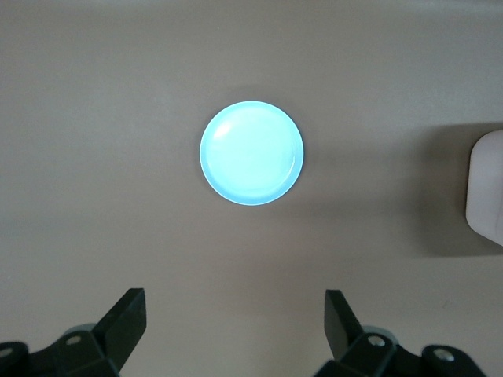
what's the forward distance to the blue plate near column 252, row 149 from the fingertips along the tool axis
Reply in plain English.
Around 40.3 cm to go.

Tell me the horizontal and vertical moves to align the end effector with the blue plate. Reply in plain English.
Shift 0.7 cm right and 10.4 cm up.

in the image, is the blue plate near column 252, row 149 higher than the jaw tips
Yes.

